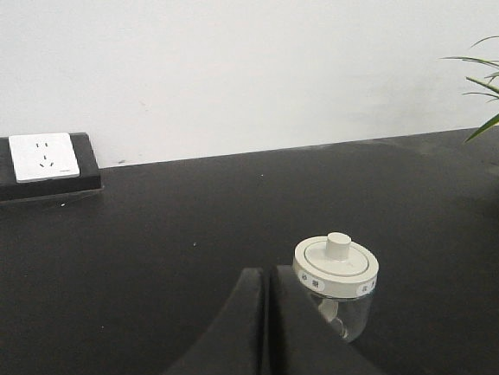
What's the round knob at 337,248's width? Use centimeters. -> 2.0
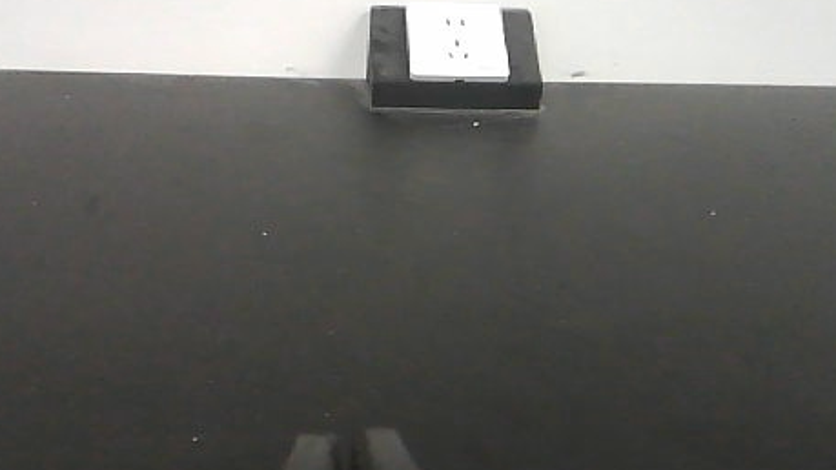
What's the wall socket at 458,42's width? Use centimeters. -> 8.5
